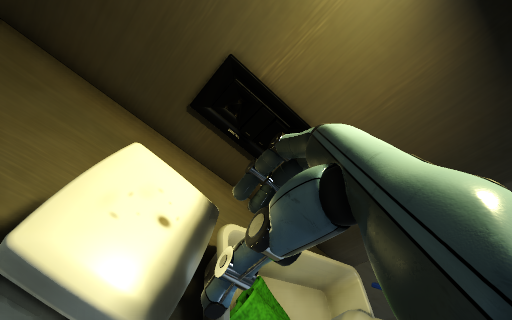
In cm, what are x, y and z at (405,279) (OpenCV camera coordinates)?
(3.4, 2.7, 6.0)

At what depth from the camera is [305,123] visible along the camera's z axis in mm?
422

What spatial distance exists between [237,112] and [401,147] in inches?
10.64

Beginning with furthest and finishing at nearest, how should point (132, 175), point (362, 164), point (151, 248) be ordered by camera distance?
point (132, 175), point (151, 248), point (362, 164)

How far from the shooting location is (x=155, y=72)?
1.348ft

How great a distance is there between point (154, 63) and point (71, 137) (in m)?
0.155

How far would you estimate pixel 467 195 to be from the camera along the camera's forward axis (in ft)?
0.199

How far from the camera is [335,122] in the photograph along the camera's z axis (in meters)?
0.423

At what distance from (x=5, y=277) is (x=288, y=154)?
186 mm

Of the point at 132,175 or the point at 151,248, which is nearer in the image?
the point at 151,248

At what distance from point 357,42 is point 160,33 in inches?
10.61

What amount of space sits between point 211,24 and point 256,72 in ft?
0.286

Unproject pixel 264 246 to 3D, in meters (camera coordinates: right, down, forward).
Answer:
(0.004, 0.041, 0.128)

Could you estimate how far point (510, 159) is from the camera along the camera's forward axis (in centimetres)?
42.4

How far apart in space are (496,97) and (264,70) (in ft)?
1.065

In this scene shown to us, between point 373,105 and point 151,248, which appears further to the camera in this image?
point 373,105

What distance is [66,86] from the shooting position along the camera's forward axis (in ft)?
1.311

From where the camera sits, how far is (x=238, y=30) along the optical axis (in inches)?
14.28

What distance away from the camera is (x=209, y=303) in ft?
0.484

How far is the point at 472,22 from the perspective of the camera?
0.326 m

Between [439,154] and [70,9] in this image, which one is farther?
[439,154]

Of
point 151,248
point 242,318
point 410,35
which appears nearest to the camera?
point 151,248

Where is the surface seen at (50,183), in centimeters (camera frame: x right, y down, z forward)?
(-23.5, 2.7, 30.7)
